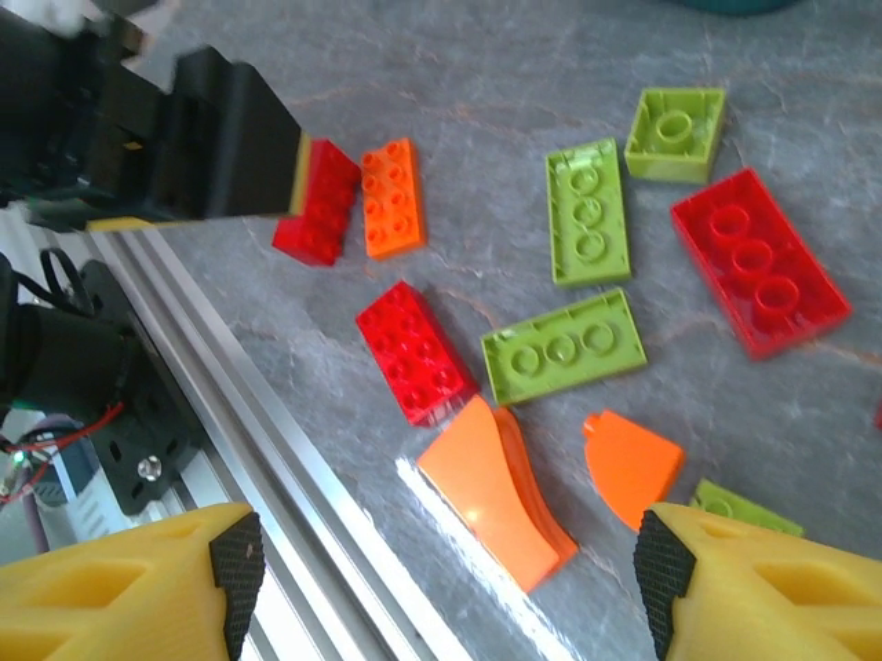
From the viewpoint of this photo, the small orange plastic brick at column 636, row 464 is 181 millimetres away.
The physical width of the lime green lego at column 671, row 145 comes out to 34 millimetres.
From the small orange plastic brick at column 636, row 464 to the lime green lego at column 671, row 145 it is 129 millimetres.
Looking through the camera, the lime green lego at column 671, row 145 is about 217 millimetres away.
